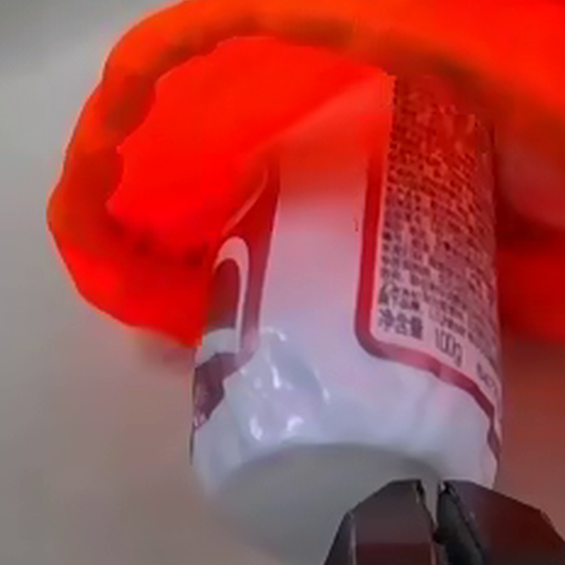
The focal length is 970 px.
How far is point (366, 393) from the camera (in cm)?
10.4
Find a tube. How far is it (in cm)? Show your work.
Location: (351, 308)
Edges: (208, 323), (498, 323)
Size in the image = 498 - 208 = 290 px
True size ~ 3.4 cm
Depth = focal length * true size / size in the image = 970 * 3.4 / 290 = 11.4 cm
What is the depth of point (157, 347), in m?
0.15
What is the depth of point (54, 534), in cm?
13.8
